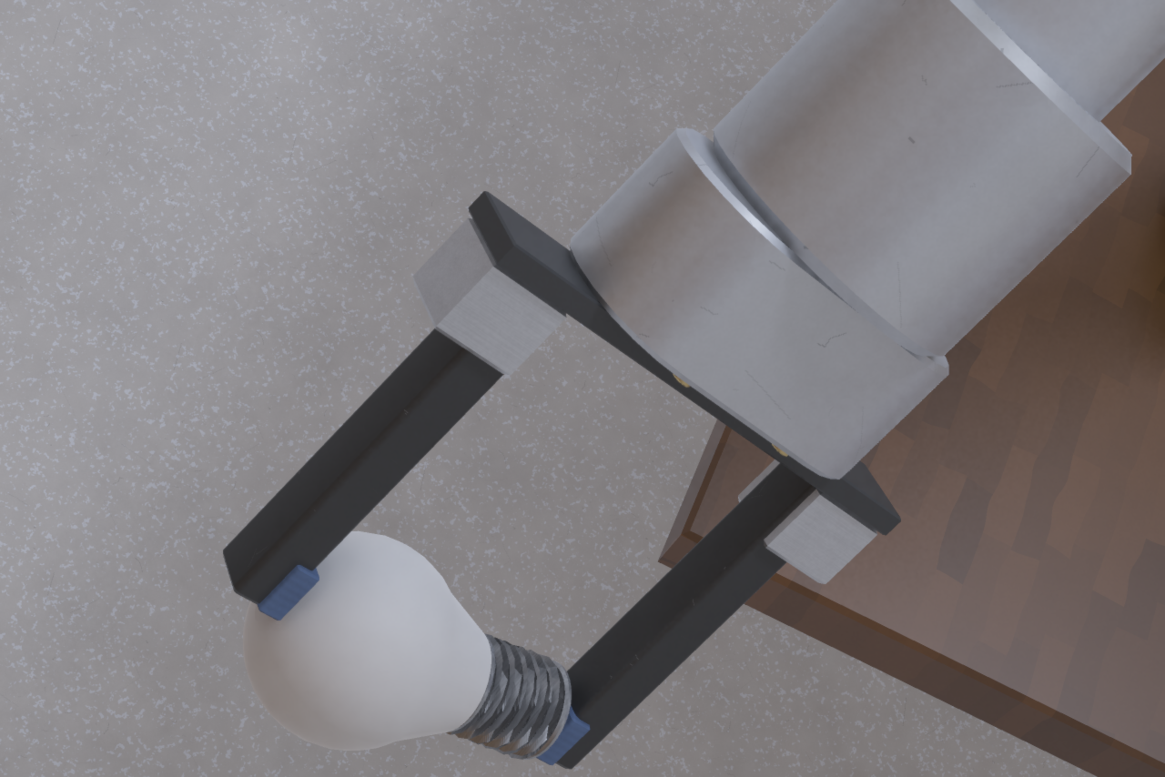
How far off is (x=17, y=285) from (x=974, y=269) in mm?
1105

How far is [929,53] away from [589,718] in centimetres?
18.8

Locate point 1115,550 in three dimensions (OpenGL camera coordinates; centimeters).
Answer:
(18.0, -5.5, -81.3)

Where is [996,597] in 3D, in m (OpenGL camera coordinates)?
(0.136, -0.069, -0.794)

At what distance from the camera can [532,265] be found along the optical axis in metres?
0.495

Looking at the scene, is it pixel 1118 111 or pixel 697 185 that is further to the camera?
pixel 1118 111

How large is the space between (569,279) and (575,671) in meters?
0.125

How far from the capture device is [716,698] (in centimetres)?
152.6

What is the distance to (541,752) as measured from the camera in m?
0.576

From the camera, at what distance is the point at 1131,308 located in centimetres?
85.4

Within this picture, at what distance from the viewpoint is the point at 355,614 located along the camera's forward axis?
0.530m

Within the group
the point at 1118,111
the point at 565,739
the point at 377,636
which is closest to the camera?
the point at 377,636

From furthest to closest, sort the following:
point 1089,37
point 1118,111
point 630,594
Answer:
1. point 630,594
2. point 1118,111
3. point 1089,37

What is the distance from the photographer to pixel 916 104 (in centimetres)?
48.7

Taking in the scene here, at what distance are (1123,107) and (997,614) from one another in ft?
0.696

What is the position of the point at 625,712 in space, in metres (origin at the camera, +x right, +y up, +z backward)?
(0.010, -0.079, -0.583)

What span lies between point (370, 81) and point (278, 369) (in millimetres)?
227

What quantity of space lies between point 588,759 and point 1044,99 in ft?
3.442

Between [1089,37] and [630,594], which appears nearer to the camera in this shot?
[1089,37]

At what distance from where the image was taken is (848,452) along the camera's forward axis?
53.5cm

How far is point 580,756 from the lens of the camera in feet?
1.927

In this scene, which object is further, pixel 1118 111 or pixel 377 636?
pixel 1118 111

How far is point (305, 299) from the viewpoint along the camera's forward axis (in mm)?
1562
